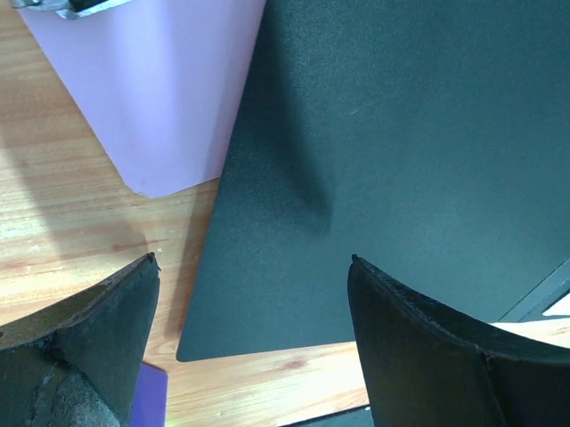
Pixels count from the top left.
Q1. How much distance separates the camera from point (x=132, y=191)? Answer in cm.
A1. roughly 12.7 centimetres

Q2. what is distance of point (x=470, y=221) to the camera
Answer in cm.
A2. roughly 19.5 centimetres

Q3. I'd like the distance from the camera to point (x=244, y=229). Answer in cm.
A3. roughly 15.4 centimetres

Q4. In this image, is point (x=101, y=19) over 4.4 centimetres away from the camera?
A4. yes

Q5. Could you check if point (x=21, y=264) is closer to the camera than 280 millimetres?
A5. yes

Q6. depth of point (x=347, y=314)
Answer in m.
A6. roughly 0.224 metres

